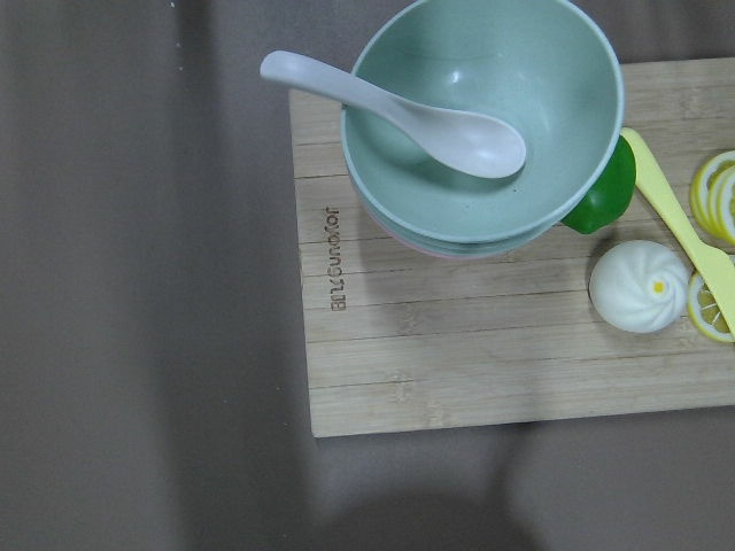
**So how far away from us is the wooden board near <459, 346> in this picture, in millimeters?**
362mm

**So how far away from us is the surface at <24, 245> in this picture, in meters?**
0.37m

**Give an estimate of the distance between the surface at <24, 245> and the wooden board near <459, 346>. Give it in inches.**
12in

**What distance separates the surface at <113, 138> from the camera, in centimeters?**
37cm

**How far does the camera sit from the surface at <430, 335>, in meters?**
0.36m

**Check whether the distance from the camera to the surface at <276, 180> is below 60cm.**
yes

